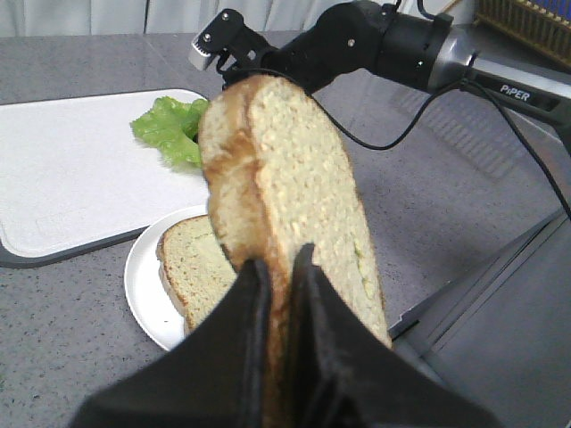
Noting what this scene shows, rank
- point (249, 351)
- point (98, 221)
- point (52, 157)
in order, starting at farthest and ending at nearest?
point (52, 157) → point (98, 221) → point (249, 351)

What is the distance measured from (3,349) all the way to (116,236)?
0.431ft

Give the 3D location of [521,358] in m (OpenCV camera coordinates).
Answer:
(0.509, 0.355, 0.954)

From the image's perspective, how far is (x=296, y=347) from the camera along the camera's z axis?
10.1cm

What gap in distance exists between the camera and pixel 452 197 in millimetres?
656

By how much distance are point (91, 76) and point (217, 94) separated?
18.0cm

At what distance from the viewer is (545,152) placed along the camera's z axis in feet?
2.844

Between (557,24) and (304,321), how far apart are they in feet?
4.687

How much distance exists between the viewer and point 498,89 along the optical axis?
0.348 meters

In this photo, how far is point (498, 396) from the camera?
97.5 cm

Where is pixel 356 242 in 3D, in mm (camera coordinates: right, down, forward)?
(28, 19, 175)

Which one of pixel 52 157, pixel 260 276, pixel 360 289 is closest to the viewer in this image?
pixel 260 276

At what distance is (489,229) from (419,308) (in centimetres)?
20.7

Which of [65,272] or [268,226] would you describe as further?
[65,272]

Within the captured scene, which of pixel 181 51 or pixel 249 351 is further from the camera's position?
pixel 181 51

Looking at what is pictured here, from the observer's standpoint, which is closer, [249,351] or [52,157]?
[249,351]

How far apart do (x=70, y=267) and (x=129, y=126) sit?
225 mm

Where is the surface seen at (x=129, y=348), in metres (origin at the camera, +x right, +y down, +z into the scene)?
(-0.126, 0.124, 0.355)

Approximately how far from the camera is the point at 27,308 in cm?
35.7

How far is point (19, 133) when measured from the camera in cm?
49.4

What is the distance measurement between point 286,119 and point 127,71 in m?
0.593

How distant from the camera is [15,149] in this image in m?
0.474

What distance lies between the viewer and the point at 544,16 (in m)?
1.221
